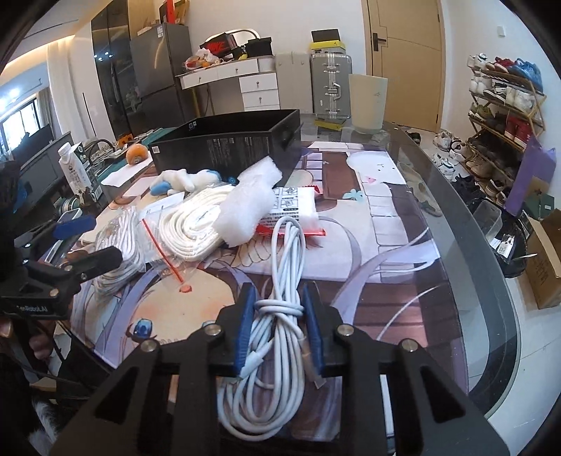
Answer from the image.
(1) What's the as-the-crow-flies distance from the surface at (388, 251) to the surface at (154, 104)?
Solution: 2.619 m
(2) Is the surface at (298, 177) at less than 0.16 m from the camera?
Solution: nope
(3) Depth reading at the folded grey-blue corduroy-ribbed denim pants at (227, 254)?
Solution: folded grey-blue corduroy-ribbed denim pants not visible
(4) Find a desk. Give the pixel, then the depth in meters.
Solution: (456, 218), 0.187 m
